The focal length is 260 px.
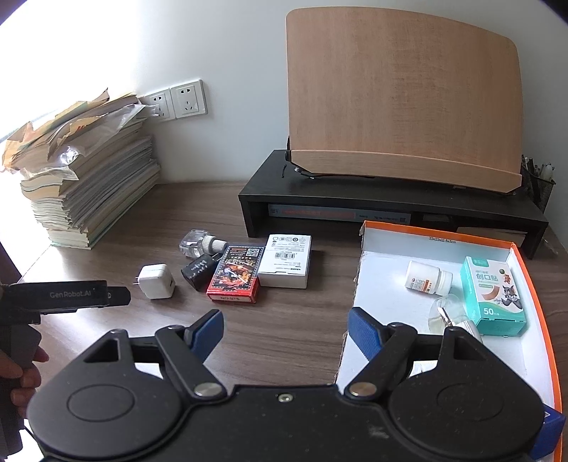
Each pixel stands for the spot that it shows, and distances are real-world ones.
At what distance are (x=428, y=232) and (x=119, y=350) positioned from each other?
341mm

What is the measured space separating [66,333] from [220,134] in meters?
0.495

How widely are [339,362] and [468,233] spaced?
0.905ft

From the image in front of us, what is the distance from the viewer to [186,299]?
324 millimetres

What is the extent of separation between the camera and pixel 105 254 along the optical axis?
16.64 inches

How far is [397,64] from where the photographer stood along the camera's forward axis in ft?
0.938

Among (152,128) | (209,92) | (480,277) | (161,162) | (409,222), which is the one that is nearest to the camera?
(480,277)

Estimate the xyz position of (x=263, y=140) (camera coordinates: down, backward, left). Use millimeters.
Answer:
(-227, -526, 44)

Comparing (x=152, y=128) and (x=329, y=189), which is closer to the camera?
(x=329, y=189)

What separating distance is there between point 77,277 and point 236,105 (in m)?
0.463

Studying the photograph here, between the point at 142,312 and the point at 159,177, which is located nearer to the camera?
the point at 142,312

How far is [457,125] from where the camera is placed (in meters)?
0.297

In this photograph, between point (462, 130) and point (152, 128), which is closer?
point (462, 130)

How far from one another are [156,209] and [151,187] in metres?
0.139

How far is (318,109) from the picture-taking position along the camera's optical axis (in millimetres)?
347

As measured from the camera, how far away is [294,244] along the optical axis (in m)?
0.347

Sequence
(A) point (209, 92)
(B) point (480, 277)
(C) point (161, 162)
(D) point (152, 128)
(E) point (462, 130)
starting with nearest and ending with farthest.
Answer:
(B) point (480, 277)
(E) point (462, 130)
(A) point (209, 92)
(D) point (152, 128)
(C) point (161, 162)

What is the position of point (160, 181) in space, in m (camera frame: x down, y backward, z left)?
(-0.184, -0.650, 0.339)

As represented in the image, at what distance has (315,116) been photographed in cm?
35.2

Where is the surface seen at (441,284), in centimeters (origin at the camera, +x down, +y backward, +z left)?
(4.0, -26.1, -17.8)

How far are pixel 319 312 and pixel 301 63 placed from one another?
34.6 centimetres

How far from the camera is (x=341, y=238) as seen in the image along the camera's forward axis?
0.389 m

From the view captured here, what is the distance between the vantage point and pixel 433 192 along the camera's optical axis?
32.4 cm
